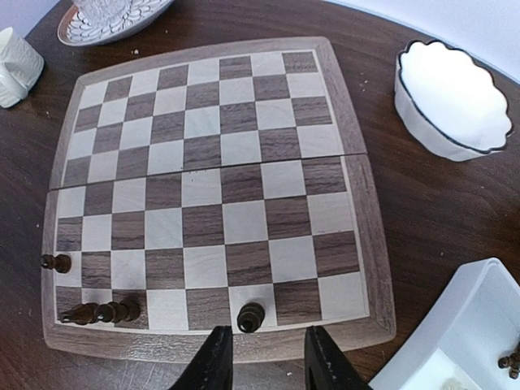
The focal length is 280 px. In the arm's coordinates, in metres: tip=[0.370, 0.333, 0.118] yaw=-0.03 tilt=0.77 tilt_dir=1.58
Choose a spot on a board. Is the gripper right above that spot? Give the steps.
Board: at (212, 192)
Going straight down, the gripper lands at: (273, 318)
Offset right in the image ≈ -0.043 m
Offset up in the image ≈ 0.090 m
Image right, in the arm's axes = (cos(yaw), sin(yaw)) = (cos(-0.03), sin(-0.03)) = (1.000, -0.030)
Image up, in the arm's axes = (-sin(yaw), cos(yaw)) = (0.030, 1.000)
Move = offset right × image right + offset up × image up = -0.043 × (1.000, -0.030) + 0.090 × (0.030, 1.000) = (-0.040, 0.091) m
New position = tip + move = (0.370, 0.333) + (-0.040, 0.091) = (0.330, 0.424) m
Distance to move = √((-0.040)² + 0.091²) = 0.099 m
Lined up (within 0.02 m)? 0.099 ≥ 0.02, so no
